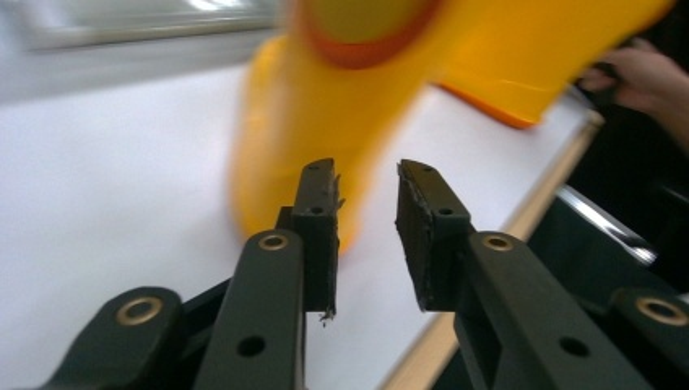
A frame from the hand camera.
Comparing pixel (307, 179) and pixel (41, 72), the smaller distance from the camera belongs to pixel (307, 179).
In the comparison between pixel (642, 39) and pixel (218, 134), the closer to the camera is pixel (218, 134).
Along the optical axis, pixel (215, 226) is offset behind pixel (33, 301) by 0.047 m.
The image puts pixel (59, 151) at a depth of 0.176 m.
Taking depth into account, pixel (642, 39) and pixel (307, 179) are 0.495 m apart.
